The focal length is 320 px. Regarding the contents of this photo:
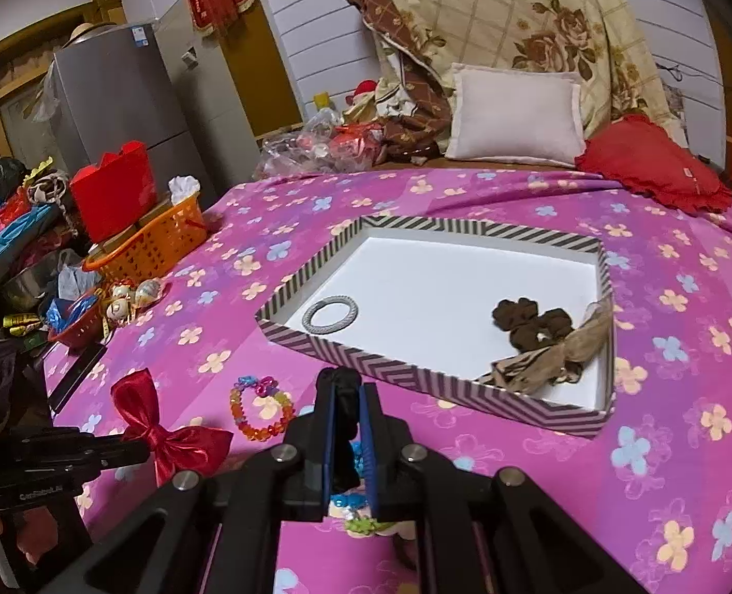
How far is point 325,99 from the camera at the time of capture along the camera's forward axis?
1104 millimetres

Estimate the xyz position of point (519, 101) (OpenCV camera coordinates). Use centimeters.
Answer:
(44.7, -55.7, 70.0)

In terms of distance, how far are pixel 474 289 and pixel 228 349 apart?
285 millimetres

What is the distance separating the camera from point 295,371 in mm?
293

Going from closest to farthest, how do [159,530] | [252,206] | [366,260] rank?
1. [159,530]
2. [366,260]
3. [252,206]

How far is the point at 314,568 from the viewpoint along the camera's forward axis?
145 millimetres

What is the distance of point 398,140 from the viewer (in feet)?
2.813

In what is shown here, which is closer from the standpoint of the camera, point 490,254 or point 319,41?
point 490,254

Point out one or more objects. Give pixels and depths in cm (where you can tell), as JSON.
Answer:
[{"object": "silver bracelet", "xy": [330, 315]}, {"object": "red bow", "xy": [170, 434], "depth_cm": 18.4}, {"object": "red cushion", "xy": [651, 168]}, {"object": "striped box", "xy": [335, 354], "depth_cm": 27.0}, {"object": "orange basket", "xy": [159, 248], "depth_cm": 58.4}, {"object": "brown scrunchie", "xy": [532, 323], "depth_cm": 24.4}]

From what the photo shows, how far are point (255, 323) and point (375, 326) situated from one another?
0.154m

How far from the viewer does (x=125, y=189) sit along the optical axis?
0.501 m

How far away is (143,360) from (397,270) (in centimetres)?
37.7

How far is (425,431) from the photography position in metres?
0.215

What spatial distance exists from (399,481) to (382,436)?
0.055ft

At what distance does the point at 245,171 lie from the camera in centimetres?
161.5

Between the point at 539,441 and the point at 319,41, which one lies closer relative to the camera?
the point at 539,441

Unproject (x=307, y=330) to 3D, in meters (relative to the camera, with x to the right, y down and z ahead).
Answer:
(-0.062, 0.036, 0.331)

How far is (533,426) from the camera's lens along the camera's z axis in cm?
19.3
